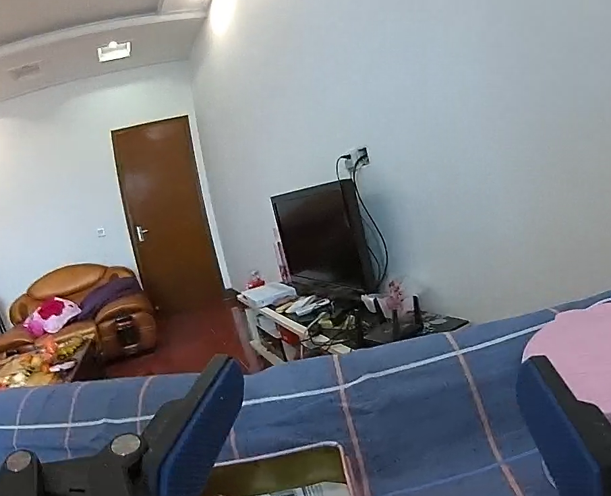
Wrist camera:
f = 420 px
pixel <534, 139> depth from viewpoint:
90.6 cm
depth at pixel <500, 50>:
91.8 cm
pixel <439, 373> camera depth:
27.2 cm
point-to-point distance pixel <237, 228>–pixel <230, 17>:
179.4 cm
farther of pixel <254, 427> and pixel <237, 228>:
Pixel <237, 228>
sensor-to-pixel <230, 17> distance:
277.1 cm
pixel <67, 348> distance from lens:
197.9 cm
